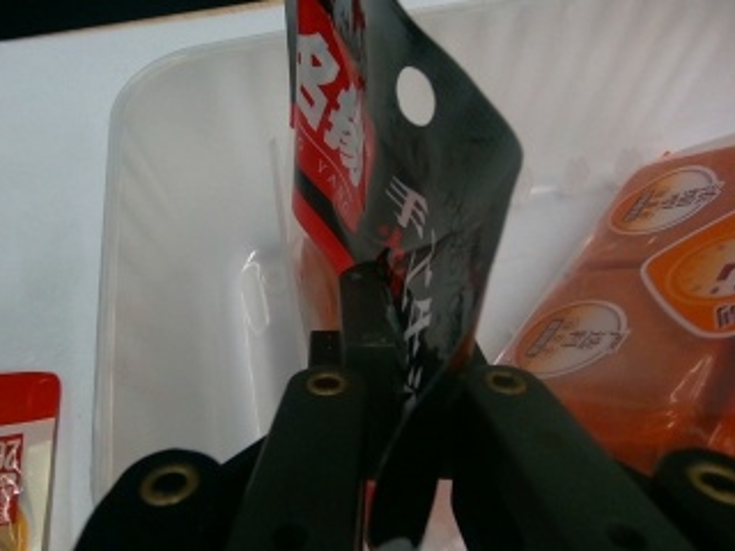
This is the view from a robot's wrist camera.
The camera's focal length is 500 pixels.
(1) whats closer to the camera pixel (37, 265) or the large orange snack bag at (683, 288)
Format: JSON
Solution: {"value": "large orange snack bag at (683, 288)"}
(2) Is it pixel (529, 510) or pixel (83, 251) that's farther from the camera? Format: JSON
Solution: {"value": "pixel (83, 251)"}
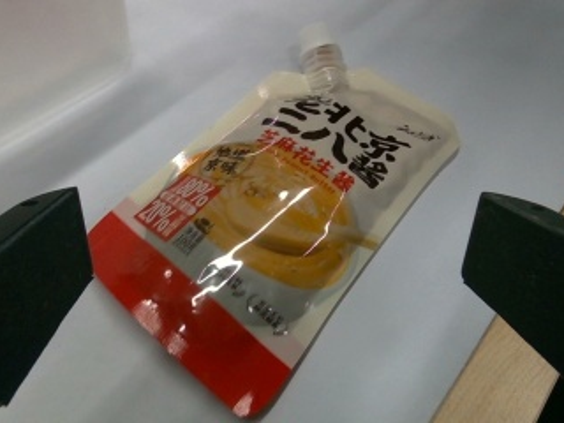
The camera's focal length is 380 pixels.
(3) whats closer to the camera pixel (383, 43) or pixel (466, 369)
Format: JSON
Solution: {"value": "pixel (466, 369)"}
(4) Is it pixel (522, 383) or pixel (328, 62) that's farther from the camera? Format: JSON
Solution: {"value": "pixel (328, 62)"}
